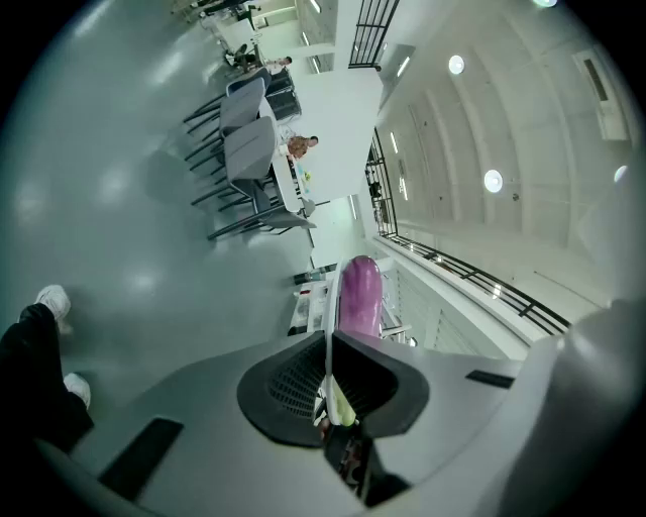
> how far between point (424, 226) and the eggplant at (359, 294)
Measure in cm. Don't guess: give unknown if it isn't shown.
793
